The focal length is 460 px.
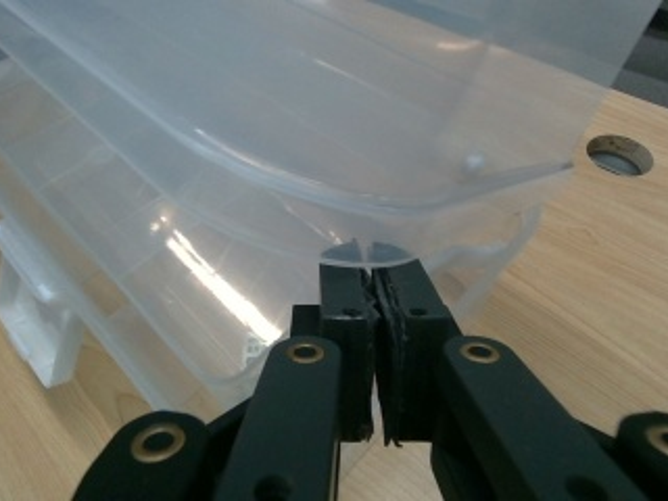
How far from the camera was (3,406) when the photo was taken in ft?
0.85

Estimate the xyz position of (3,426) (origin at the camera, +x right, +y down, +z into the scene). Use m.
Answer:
(-0.189, 0.101, 0.253)

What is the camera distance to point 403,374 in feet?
0.27

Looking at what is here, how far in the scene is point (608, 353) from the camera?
27.0 centimetres

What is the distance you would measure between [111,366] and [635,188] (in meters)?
0.39

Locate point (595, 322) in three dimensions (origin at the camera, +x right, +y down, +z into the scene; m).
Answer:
(0.162, 0.045, 0.282)

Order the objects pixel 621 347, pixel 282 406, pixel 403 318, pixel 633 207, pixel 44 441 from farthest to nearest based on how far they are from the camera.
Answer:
pixel 633 207, pixel 621 347, pixel 44 441, pixel 403 318, pixel 282 406

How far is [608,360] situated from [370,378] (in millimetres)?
243

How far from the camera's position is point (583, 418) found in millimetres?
248

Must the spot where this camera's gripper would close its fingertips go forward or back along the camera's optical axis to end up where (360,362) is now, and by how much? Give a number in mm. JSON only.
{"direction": "back", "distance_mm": 30}

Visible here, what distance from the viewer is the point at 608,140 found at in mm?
386

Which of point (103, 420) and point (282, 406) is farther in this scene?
point (103, 420)

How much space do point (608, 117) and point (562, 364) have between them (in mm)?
248

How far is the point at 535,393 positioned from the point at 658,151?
40.1cm

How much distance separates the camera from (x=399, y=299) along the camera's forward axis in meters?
0.09

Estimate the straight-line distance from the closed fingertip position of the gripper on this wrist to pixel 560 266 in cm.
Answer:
24.3

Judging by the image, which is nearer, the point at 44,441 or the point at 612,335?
the point at 44,441

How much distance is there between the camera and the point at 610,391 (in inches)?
10.09

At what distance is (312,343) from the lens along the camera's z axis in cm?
7.7

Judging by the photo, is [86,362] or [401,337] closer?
[401,337]

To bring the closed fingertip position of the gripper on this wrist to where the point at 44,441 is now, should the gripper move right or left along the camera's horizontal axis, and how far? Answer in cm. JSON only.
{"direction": "left", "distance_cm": 16.8}

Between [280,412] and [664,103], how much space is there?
162.8cm

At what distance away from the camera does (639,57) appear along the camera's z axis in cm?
144.7

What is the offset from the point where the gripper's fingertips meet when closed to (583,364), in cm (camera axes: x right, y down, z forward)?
(13.9, 6.0, 15.3)

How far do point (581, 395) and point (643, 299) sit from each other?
85 millimetres

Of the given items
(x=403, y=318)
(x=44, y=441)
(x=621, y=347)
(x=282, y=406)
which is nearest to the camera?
(x=282, y=406)

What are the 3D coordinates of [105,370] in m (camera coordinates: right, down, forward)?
(-0.139, 0.073, 0.271)
